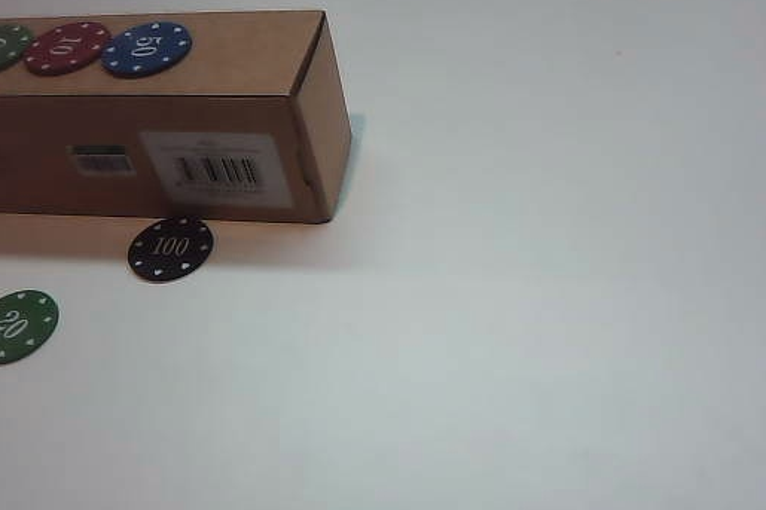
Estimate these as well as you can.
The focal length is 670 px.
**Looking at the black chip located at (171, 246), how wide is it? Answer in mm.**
Approximately 39 millimetres.

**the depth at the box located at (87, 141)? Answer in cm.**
Somewhere near 29.7 centimetres.

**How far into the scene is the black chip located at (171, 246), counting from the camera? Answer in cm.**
The black chip located at (171, 246) sits about 31.5 centimetres away.

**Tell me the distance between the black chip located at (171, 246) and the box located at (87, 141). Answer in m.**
That's roughly 0.056 metres.

